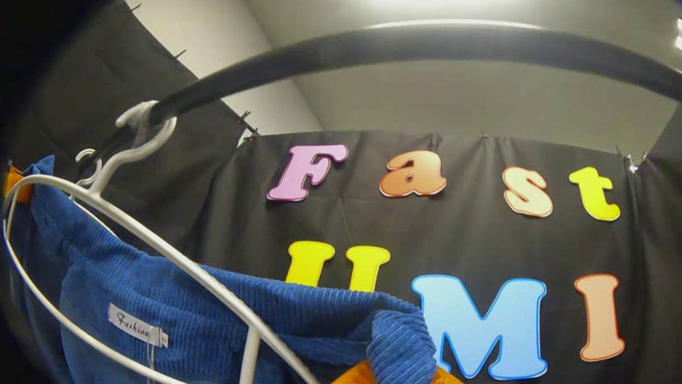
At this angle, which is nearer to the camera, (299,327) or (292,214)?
(299,327)

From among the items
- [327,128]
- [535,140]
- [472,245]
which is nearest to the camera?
[472,245]

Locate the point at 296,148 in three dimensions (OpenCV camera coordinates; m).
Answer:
(-0.209, -0.226, 1.196)

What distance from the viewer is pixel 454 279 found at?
2.001 ft

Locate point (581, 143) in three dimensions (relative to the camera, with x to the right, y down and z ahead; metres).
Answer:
(2.291, -0.674, 1.779)

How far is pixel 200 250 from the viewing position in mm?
914

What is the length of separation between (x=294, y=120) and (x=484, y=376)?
235.6 centimetres

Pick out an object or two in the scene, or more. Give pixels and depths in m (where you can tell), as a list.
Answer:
- rail (443, 44)
- white hanger (136, 255)
- garment (228, 313): 0.143 m

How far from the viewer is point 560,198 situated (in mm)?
677

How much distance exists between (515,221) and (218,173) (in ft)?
4.107

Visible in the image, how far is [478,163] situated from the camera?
0.887 meters

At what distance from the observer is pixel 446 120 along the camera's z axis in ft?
7.531

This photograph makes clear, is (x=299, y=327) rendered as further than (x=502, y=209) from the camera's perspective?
No

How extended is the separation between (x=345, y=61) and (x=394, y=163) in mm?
941

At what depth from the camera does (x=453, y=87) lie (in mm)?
1902

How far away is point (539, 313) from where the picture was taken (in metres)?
0.458

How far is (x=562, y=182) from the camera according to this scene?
72.1 cm

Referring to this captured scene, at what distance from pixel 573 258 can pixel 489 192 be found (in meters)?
0.377
